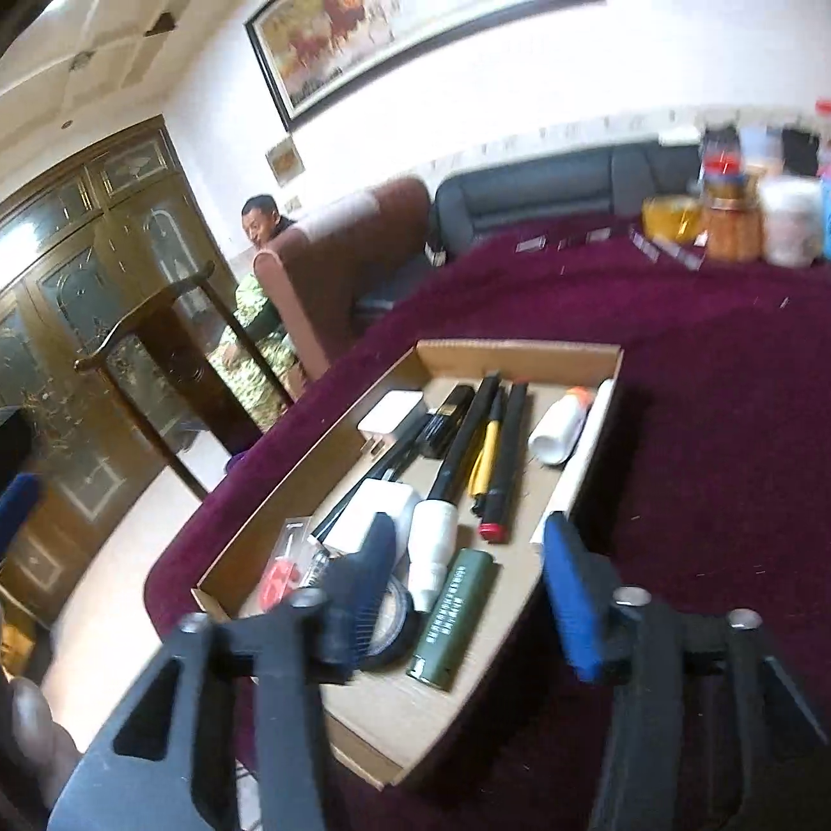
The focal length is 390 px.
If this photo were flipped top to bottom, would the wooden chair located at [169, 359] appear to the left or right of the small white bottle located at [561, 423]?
Left
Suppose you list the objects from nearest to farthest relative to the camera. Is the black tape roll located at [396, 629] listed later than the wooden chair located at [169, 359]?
No
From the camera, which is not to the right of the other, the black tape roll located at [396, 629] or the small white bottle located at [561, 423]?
The black tape roll
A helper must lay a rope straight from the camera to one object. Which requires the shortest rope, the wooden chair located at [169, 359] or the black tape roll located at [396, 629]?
The black tape roll
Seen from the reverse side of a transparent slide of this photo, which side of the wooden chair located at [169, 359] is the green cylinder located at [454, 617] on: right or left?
Left
